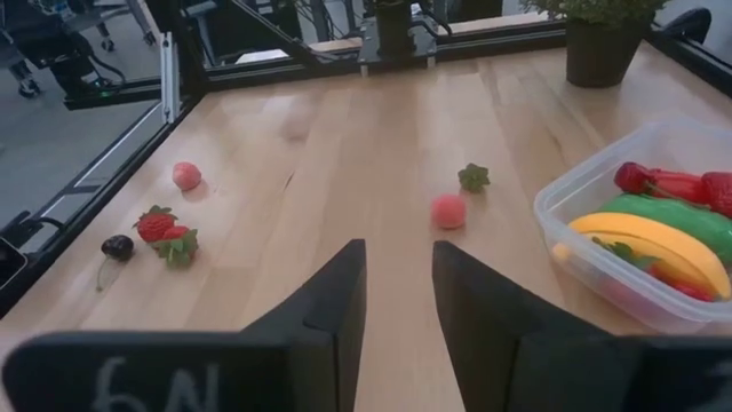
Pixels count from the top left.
After rotating this photo by 360 degrees, is the pink fruit at (187, 173) to the right or left of the banana?
Answer:
Left
If the arm must stay on the far side of the banana from the pink fruit at (187, 173), which side of the banana should it be on, left or right?
Answer:
Right
With focus locked on the banana, does the pink fruit at (187, 173) sit in front of the focus or behind the focus?
Answer:
Behind the focus
